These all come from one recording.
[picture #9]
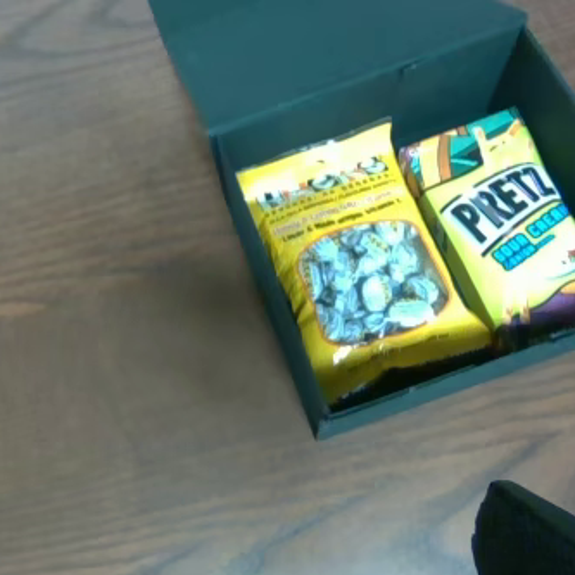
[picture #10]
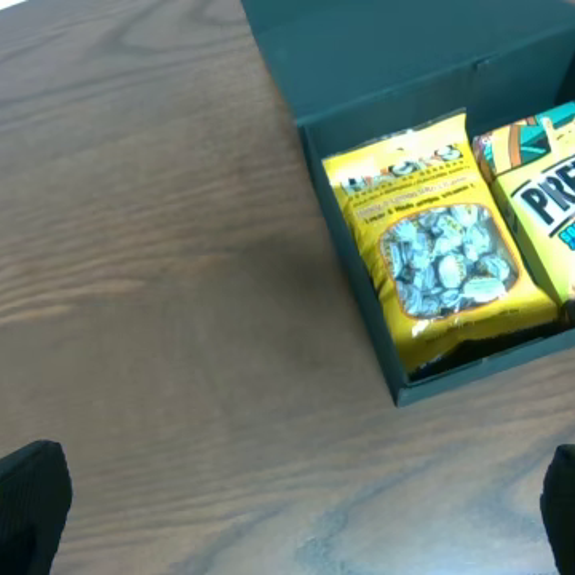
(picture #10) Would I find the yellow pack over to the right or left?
Right
